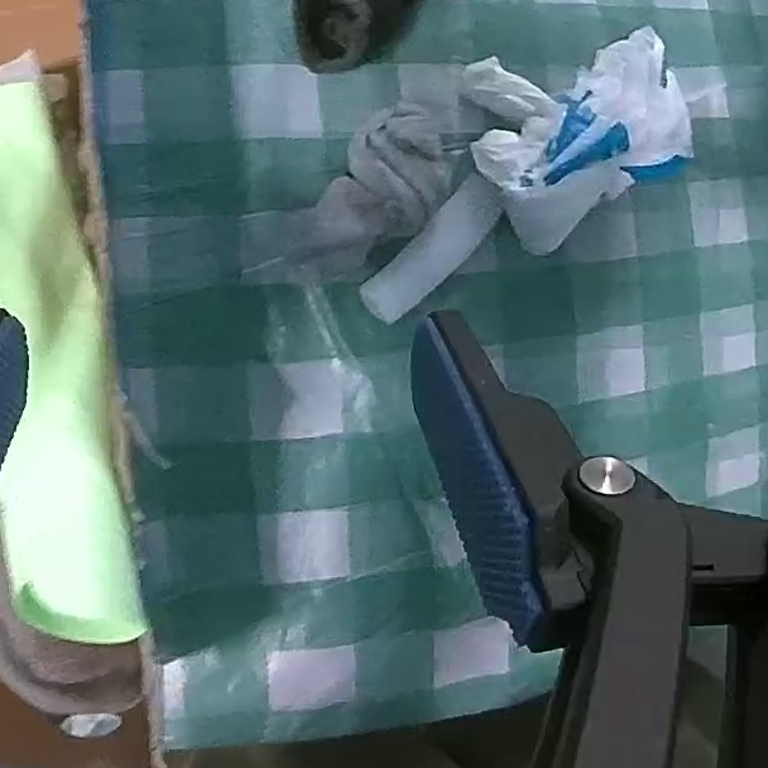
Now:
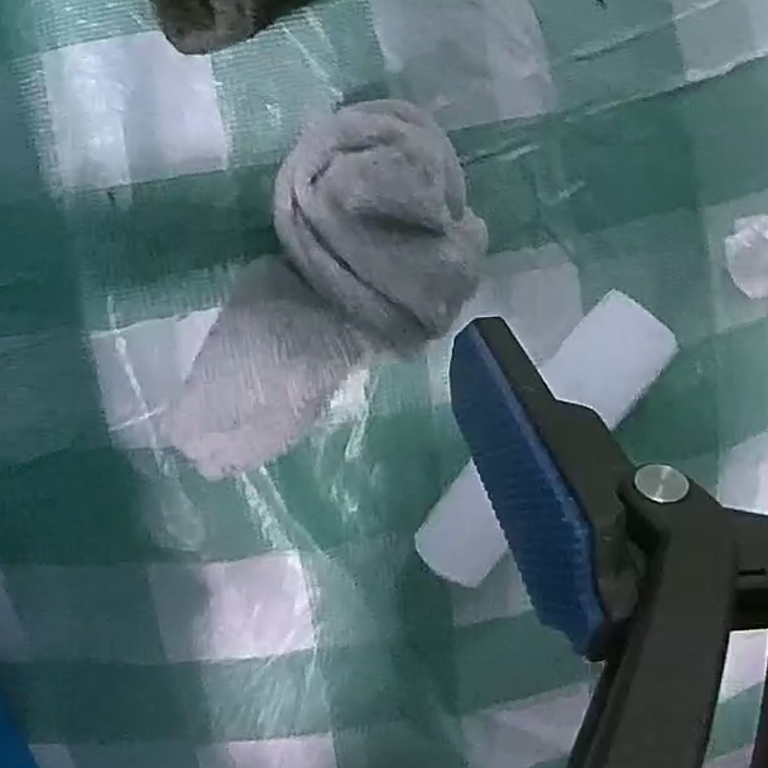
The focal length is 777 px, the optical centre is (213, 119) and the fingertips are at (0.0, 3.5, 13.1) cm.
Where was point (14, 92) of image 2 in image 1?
[211, 83]
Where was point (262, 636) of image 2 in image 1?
[311, 423]
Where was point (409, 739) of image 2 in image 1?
[398, 518]
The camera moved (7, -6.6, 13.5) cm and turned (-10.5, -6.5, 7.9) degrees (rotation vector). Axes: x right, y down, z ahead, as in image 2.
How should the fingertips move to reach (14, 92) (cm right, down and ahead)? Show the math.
Same point in image 1: (211, 83)
Lens distortion: small
Corrected for the turn = (211, 83) rotated by (10.5, 6.5, -7.9) degrees = (285, -68)
Parallax in x = 285 - 14 = 271 px
Pixels from centre = 285 - 213 = 72 px
Depth = (focal length * move right - pixels from centre * move ahead) / parallax = (777 * 7 - 72 * 13.5) / 271 = (5439 - 972) / 271 = 4467 / 271 = 16.5 cm
Right of the camera = (x - centre x) * depth / focal length = (14 - 213) * 16.5 / 777 = -4.2 cm
Down from the camera = (y - centre y) * depth / focal length = (92 - 119) * 16.5 / 777 = -0.6 cm
From the fingertips = (right, down, depth) - fingertips = (-4.2, -0.6, 16.5) - (0.0, 3.5, 13.1) = (-4.2, -4.1, 3.4) cm
Between the fingers? no
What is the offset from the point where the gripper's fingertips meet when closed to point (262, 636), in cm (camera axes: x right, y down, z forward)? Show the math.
Same point in image 1: (311, 423)
Lens distortion: too large to triangulate
Depth by eye ≈ 15.2 cm
Right of the camera ≈ 1.1 cm
Down from the camera ≈ 12.0 cm
From the fingertips = (right, down, depth) - fingertips = (1.1, 12.0, 15.2) - (0.0, 3.5, 13.1) = (1.1, 8.5, 2.1) cm
Between the fingers? no
